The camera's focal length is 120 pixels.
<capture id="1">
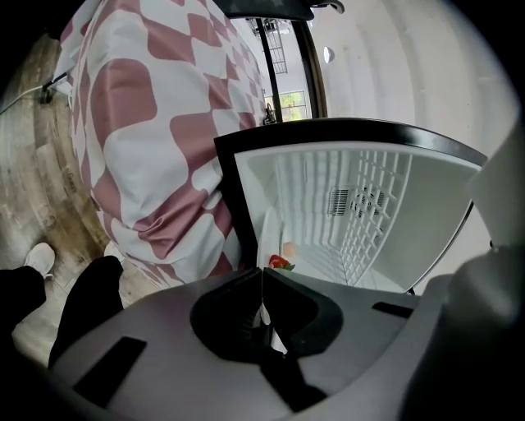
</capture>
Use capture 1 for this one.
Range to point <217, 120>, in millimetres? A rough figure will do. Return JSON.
{"estimate_mm": 160}

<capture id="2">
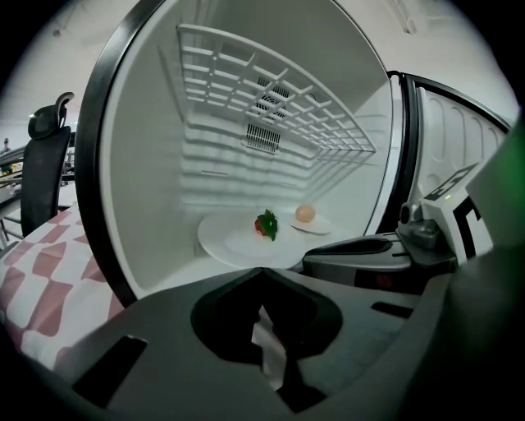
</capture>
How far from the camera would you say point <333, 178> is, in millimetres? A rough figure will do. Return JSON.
{"estimate_mm": 291}

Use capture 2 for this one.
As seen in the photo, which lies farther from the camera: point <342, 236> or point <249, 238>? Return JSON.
{"estimate": "point <342, 236>"}

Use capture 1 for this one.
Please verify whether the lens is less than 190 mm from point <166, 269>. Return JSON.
{"estimate": true}

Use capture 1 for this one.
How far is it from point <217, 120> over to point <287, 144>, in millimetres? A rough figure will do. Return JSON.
{"estimate_mm": 129}

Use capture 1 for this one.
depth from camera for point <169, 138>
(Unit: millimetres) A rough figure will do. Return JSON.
{"estimate_mm": 91}

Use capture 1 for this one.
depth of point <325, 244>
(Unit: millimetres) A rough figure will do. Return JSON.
{"estimate_mm": 418}

